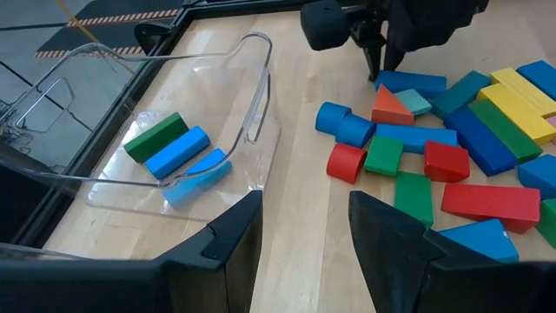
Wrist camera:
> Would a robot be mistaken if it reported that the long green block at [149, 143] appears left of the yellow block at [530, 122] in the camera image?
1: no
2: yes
1
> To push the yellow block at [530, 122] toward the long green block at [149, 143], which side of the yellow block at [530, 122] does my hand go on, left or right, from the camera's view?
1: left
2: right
2
